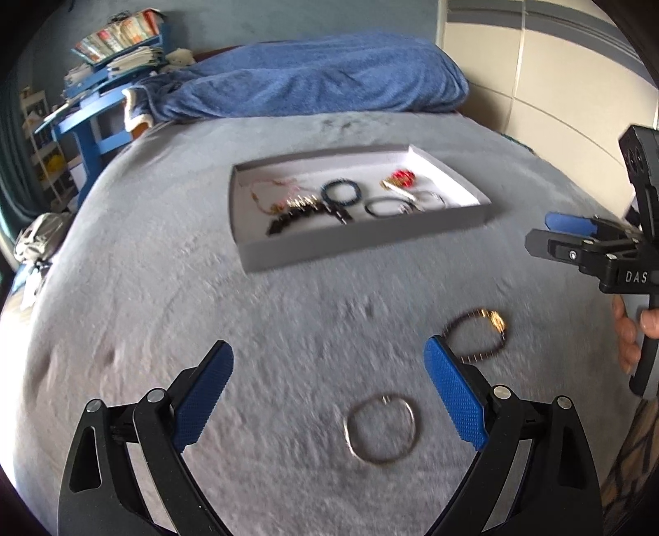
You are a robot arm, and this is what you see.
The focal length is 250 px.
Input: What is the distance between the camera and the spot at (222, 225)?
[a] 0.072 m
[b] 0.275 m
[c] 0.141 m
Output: [b]
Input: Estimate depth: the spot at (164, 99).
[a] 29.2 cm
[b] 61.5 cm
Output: [b]
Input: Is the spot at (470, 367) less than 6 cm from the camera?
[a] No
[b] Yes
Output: [a]
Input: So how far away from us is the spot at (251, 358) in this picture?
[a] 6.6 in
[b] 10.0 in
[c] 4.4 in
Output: [a]
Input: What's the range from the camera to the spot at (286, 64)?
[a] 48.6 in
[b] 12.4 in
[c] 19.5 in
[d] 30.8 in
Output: [d]
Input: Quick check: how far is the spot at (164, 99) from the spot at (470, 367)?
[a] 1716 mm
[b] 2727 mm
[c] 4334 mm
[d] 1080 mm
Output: [d]
